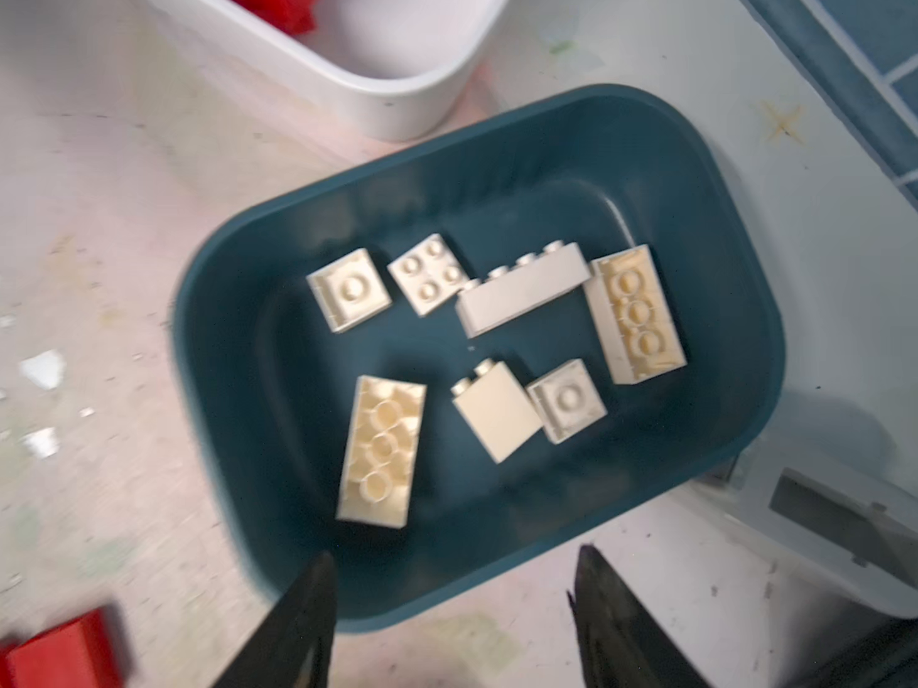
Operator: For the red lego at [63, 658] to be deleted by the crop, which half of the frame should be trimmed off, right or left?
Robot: left
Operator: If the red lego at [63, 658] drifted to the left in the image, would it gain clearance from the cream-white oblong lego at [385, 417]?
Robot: yes
